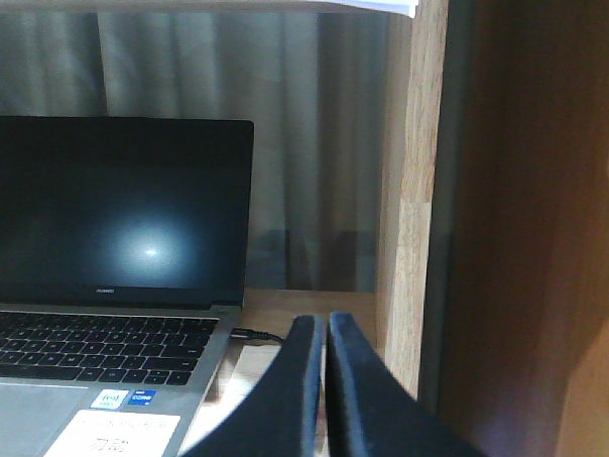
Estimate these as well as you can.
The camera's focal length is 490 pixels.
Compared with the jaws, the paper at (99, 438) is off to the left.
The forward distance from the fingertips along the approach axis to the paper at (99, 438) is 17.8 cm.
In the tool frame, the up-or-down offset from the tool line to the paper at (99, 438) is 19.9 cm down.
